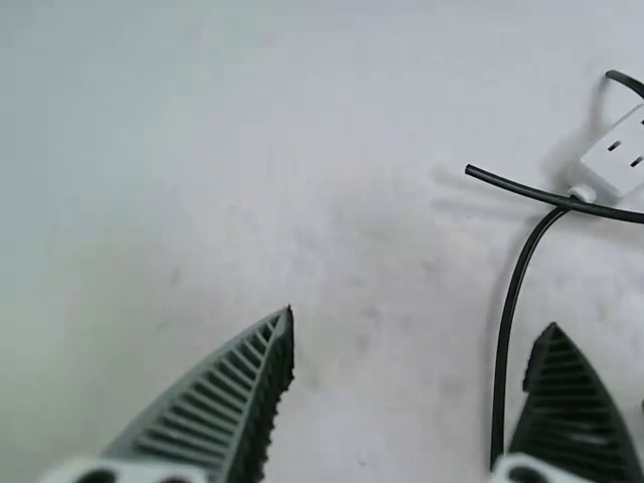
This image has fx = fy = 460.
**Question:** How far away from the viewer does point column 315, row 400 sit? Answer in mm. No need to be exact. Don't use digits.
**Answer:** one hundred seventy-five millimetres

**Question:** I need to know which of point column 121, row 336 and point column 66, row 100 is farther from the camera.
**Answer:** point column 66, row 100

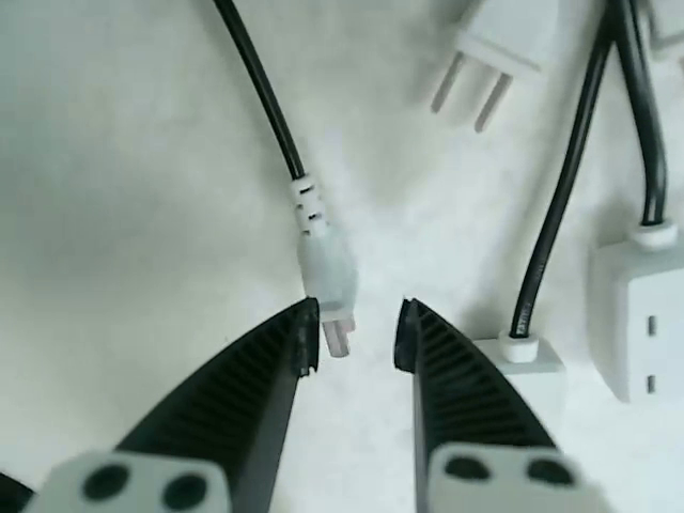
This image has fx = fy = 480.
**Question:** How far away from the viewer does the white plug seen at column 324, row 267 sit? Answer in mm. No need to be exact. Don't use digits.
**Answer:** one hundred forty-four millimetres

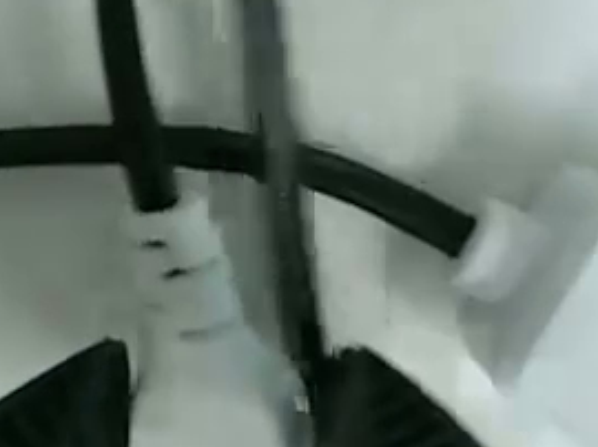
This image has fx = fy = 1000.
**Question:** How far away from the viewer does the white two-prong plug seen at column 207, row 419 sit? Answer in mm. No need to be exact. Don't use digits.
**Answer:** one hundred thirty-one millimetres

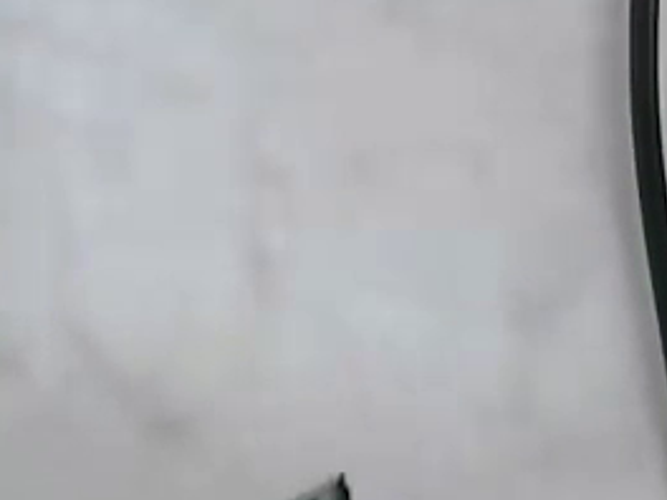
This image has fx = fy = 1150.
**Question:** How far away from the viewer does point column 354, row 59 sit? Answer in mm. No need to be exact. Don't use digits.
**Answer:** one hundred fifty millimetres

